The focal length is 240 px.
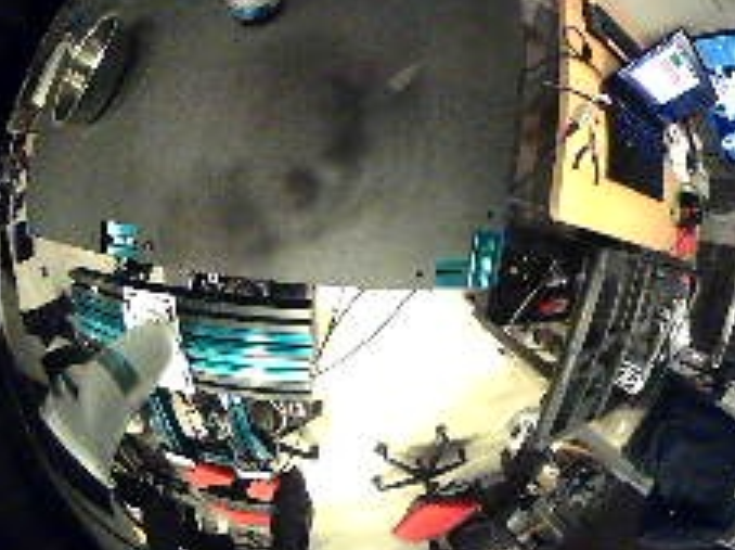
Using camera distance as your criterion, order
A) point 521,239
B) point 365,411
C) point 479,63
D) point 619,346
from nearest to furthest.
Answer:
point 479,63 → point 619,346 → point 521,239 → point 365,411

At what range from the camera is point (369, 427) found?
63.56 inches

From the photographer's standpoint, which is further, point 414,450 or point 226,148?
point 414,450

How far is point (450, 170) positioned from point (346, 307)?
111.2 cm

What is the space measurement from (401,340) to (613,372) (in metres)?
1.156

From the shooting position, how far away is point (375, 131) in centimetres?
27.6

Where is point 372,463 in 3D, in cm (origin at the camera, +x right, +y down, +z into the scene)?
(-4.2, 145.1, 169.4)

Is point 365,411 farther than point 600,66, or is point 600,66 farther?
point 365,411

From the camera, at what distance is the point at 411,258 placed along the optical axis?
31.8 cm

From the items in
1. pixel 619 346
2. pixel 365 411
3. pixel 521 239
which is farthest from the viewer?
pixel 365 411

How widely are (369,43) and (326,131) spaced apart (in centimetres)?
13.7

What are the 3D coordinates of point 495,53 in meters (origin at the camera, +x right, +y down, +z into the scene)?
(0.180, -0.343, 0.256)

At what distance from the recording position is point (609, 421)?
589mm

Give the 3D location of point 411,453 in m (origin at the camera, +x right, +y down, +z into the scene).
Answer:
(0.264, 1.423, 1.733)

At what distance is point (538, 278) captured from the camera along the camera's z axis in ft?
4.329

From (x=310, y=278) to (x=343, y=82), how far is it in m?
0.243

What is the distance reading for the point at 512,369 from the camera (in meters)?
1.704

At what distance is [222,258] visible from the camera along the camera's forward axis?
292 millimetres

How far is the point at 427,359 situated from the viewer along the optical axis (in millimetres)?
1555

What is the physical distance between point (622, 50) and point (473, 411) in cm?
231.7

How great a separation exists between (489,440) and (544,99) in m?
2.686

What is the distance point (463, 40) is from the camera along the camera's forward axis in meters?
0.248

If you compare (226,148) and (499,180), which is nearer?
(226,148)
